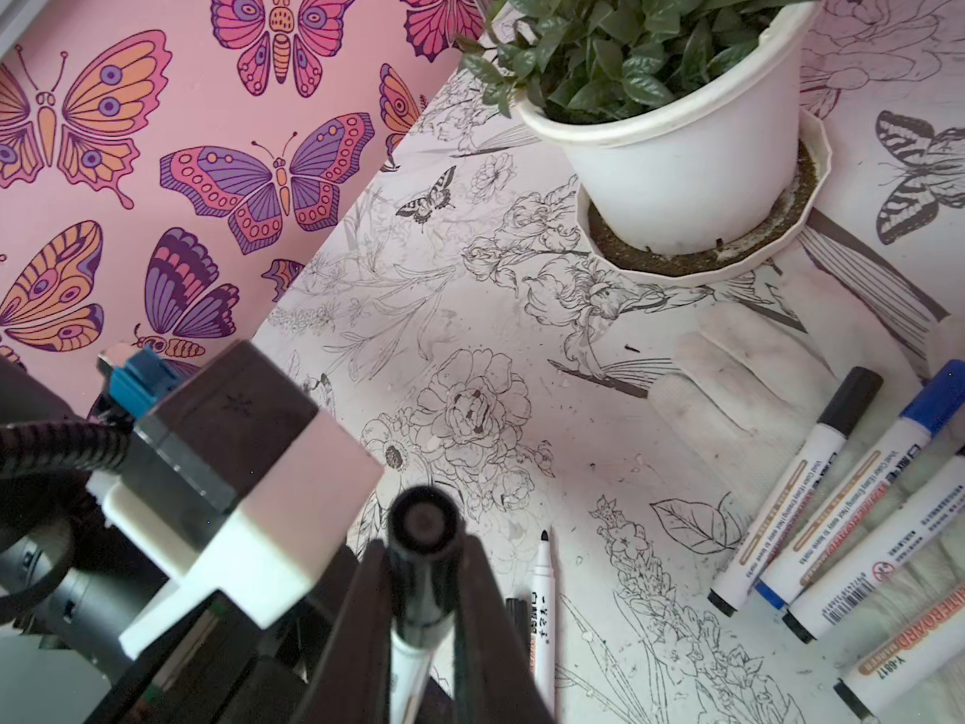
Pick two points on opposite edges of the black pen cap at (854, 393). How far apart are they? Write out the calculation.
Real size ~ 3.4 cm
Opposite edges: (832, 428), (870, 370)
Size in pixels = sqrt((870 - 832)**2 + (428 - 370)**2) = 69 px
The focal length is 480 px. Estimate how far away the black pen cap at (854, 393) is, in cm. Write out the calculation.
Distance from the camera = focal length * real size / size in pixels = 480 * 3.4 / 69 = 23.7 cm
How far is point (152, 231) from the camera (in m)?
0.622
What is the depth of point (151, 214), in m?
0.614
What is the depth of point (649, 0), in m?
0.230
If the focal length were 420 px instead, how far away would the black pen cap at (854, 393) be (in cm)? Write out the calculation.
Distance from the camera = focal length * real size / size in pixels = 420 * 3.4 / 69 = 20.7 cm
